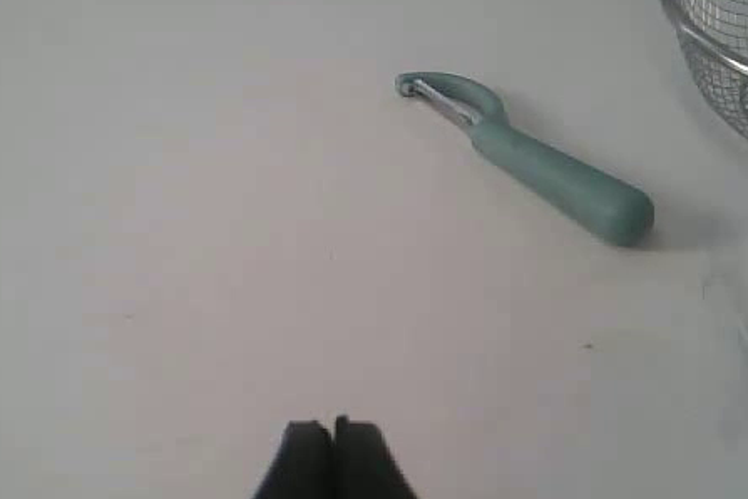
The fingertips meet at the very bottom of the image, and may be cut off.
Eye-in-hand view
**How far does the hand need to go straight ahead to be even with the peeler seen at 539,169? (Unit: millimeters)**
About 258mm.

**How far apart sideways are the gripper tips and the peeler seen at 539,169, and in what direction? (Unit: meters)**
It comes to 0.096m right.

